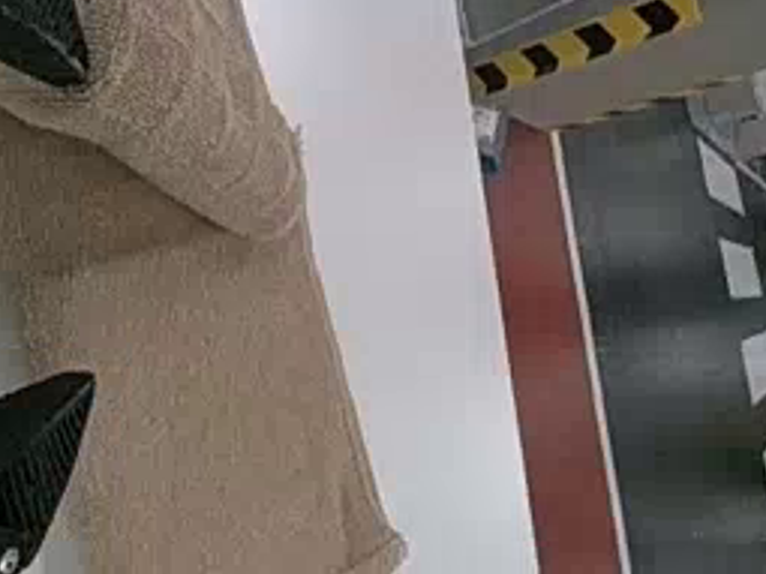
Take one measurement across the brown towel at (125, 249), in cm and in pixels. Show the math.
Real size ≈ 14.5 cm
Edges: (1, 284), (302, 200)
Size in pixels = √((302 − 1)² + (284 − 200)²) = 313 px
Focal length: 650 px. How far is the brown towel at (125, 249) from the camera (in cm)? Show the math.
Depth = focal length × real size ÷ size in pixels = 650 × 14.5 ÷ 313 = 30.1 cm
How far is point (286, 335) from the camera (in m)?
0.34
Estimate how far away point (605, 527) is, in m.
2.63
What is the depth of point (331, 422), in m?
0.35
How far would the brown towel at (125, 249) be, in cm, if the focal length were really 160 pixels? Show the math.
Depth = focal length × real size ÷ size in pixels = 160 × 14.5 ÷ 313 = 7.4 cm
